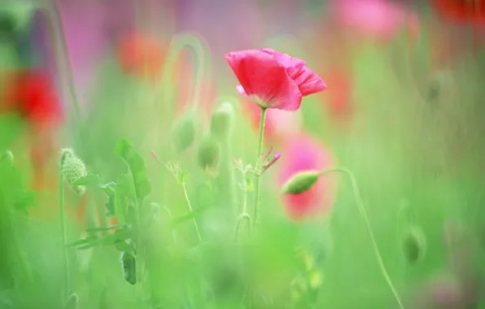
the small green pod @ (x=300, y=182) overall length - 2.3 centimeters
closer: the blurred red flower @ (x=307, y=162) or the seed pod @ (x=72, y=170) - the seed pod
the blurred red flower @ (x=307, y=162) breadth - 4.0 centimeters
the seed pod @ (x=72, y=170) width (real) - 1.2 centimeters
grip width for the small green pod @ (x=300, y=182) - 1.0 centimeters
